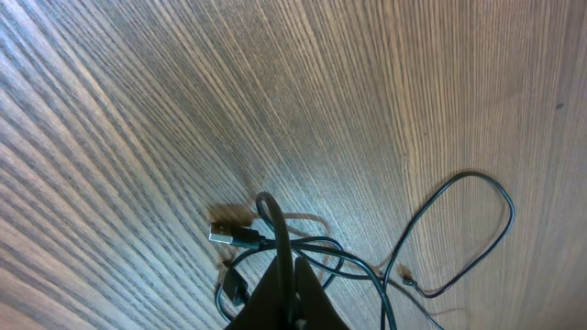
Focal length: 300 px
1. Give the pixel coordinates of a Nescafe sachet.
I don't see any Nescafe sachet in this image.
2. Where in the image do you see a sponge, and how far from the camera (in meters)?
I don't see the sponge anywhere in the frame.
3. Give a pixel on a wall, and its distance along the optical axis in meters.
There isn't a wall in this view.
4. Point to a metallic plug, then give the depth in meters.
225,236, 0.174 meters
